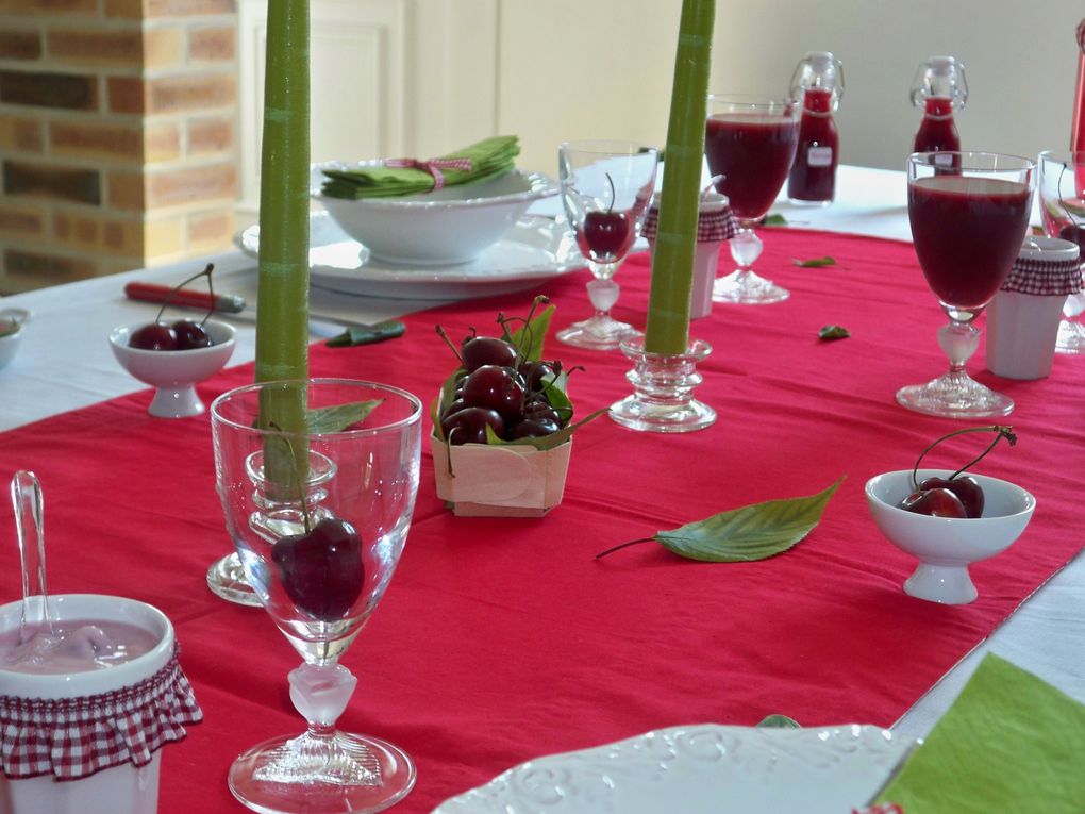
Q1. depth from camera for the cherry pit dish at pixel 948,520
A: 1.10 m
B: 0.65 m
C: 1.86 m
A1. A

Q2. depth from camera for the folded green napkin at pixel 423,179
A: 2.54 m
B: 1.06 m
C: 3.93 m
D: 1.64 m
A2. D

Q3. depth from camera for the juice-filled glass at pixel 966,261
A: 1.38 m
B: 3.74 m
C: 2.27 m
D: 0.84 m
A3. A

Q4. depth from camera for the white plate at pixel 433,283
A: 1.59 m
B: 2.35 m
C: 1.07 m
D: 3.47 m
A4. A

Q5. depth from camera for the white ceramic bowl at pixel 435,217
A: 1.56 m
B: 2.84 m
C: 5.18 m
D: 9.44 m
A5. A

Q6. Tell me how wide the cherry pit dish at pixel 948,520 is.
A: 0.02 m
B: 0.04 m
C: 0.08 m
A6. C

